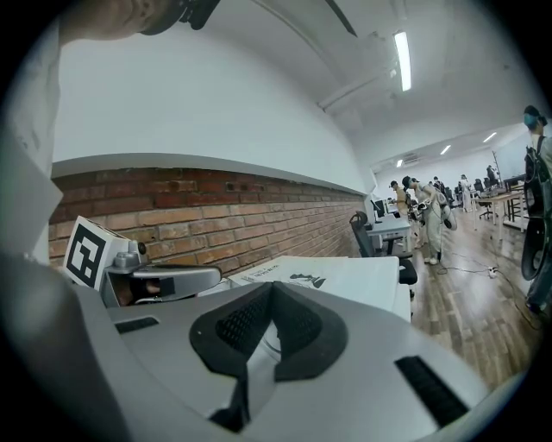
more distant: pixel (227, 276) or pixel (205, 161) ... pixel (227, 276)
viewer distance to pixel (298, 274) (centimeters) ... 31.9
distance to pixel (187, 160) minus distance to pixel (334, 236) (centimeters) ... -91.0
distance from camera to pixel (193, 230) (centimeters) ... 45.6
